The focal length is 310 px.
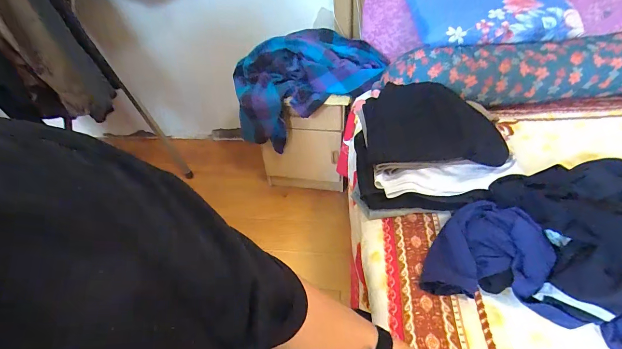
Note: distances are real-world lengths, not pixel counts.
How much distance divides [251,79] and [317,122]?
28.6cm

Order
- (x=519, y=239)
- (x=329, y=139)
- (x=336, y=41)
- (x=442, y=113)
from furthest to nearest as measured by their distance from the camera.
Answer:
(x=329, y=139) > (x=336, y=41) > (x=442, y=113) > (x=519, y=239)

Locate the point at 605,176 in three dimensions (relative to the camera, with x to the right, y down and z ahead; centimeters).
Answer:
(53.2, 0.3, 55.8)

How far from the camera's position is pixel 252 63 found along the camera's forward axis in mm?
1114

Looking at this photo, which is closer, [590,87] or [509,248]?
[509,248]

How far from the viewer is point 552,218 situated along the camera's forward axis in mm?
542

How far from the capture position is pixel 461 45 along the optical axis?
35.60 inches

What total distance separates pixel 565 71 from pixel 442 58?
0.34 meters

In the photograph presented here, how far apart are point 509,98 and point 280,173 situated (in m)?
0.92

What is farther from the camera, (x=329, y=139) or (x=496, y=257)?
(x=329, y=139)

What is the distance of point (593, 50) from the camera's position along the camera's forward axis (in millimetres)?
869

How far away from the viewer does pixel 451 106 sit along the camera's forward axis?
0.84 metres

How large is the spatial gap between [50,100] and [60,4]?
0.33m

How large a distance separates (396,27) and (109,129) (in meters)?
1.17

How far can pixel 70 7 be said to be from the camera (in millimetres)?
1097

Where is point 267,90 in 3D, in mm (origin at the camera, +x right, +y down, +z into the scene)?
(-158, -305, 1117)

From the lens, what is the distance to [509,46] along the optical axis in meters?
0.90

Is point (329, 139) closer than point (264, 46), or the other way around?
point (264, 46)

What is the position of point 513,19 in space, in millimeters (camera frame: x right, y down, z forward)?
(580, -447, 885)

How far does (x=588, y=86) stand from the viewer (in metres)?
0.88

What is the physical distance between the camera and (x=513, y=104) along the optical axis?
0.92 metres

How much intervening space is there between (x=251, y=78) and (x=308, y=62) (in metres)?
0.22

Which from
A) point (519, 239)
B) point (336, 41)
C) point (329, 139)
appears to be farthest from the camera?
point (329, 139)
